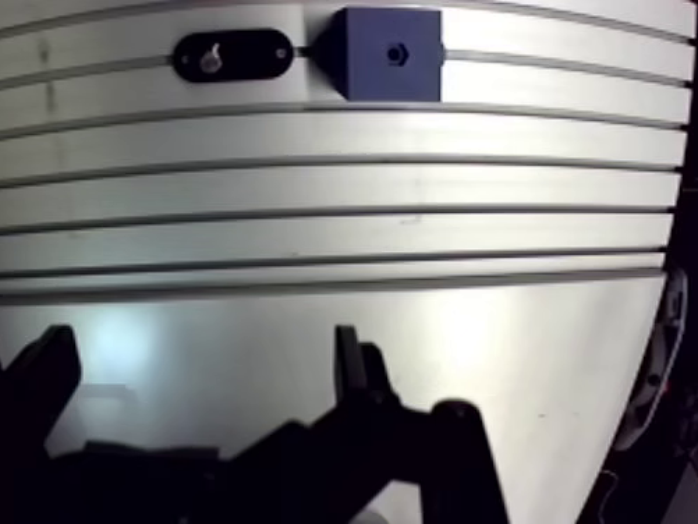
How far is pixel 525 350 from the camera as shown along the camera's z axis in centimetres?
59.2

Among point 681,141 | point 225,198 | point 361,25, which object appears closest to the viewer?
point 361,25

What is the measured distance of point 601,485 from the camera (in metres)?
2.100

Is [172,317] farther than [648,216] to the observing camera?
No

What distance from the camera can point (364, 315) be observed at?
0.542 m

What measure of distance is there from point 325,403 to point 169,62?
393 mm

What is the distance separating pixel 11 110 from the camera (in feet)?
1.372

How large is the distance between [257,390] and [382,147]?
289 millimetres

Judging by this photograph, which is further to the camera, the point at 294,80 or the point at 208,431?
the point at 208,431

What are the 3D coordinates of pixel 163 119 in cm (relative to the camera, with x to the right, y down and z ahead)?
(-16.5, -13.0, 44.9)

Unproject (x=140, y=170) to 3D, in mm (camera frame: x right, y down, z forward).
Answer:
(-194, -87, 468)

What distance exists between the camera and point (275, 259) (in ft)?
1.708

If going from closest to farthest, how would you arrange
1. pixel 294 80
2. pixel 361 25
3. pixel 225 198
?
1. pixel 361 25
2. pixel 294 80
3. pixel 225 198

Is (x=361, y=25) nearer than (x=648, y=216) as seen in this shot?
Yes

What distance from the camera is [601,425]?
0.666 m

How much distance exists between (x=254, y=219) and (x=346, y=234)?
3.51 inches

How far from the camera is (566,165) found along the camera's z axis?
1.702 ft

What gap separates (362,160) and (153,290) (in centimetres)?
24.2

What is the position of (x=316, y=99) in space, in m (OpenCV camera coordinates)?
(-0.027, -0.145, 0.461)

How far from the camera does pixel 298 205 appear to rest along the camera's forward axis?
1.633 feet

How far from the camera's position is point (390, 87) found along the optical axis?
39.6cm

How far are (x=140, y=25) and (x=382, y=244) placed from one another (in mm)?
308

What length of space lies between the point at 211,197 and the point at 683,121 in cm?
52.4
